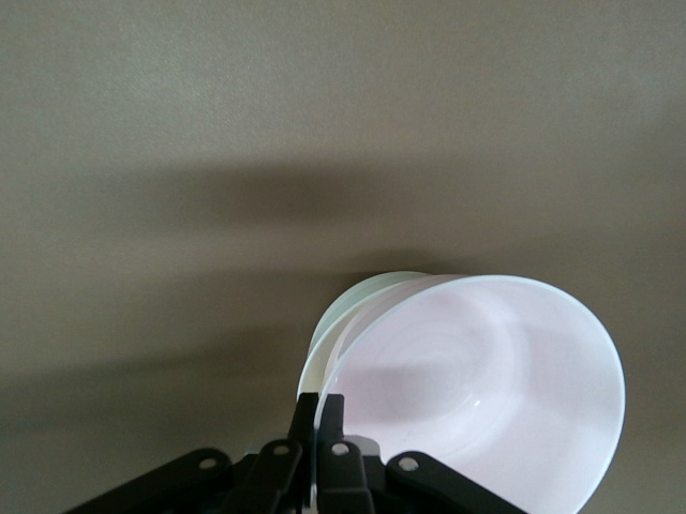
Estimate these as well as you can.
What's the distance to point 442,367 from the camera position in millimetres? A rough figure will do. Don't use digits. Two hundred eight millimetres
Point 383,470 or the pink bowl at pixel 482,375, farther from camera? The pink bowl at pixel 482,375
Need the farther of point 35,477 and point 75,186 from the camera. Point 35,477
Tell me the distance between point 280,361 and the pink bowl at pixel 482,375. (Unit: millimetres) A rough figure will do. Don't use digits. One hundred eight millimetres
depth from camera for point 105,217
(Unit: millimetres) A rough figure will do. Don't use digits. One hundred ninety-three millimetres
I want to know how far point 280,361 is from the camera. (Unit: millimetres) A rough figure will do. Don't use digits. Two hundred thirty-three millimetres
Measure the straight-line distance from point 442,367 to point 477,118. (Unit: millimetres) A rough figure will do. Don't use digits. One hundred thirty millimetres
